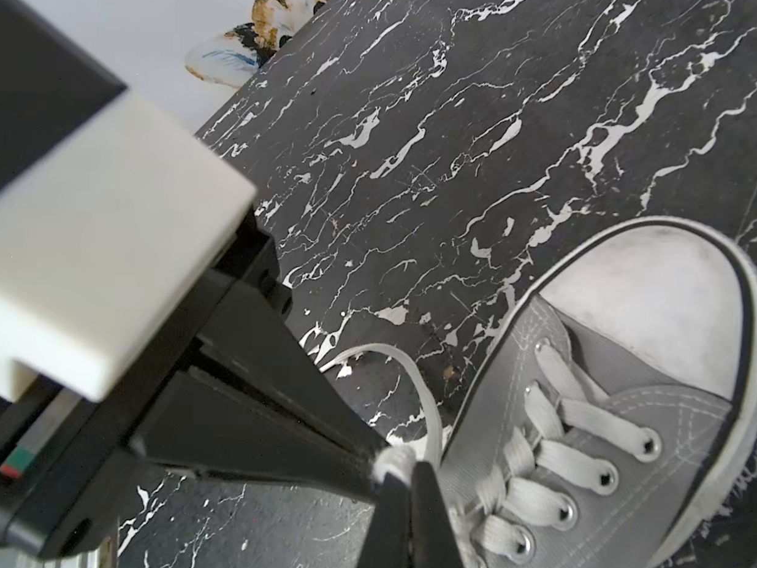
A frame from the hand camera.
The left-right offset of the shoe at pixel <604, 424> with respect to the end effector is 5.6 centimeters to the right.
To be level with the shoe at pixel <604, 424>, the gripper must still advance 3.2 centimeters.
